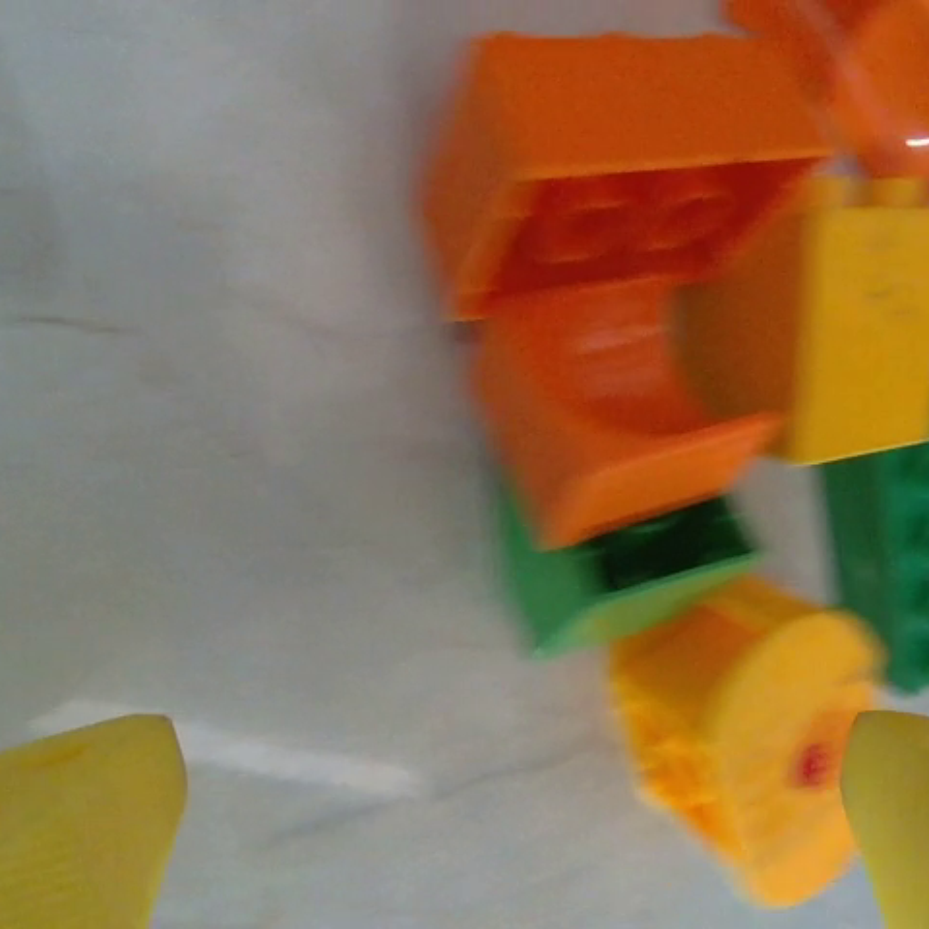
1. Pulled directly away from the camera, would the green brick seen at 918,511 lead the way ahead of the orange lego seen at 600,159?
yes
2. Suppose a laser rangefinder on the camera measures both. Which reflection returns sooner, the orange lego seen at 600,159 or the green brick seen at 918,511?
the orange lego
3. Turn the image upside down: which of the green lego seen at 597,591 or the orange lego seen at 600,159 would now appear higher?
the green lego
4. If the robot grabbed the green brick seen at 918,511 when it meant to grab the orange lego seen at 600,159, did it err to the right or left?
right
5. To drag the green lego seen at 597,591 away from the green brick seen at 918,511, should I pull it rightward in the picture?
no
